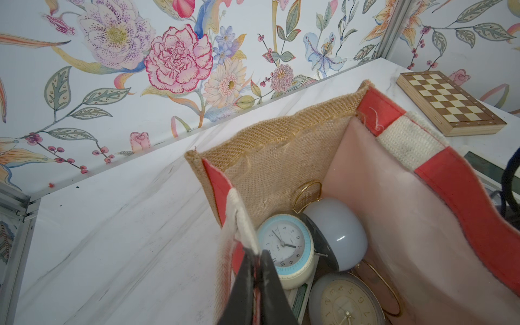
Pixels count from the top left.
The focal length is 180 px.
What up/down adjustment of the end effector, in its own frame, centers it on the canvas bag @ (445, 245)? down: 0.045 metres
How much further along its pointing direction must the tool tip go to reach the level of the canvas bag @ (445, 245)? about 0.045 metres
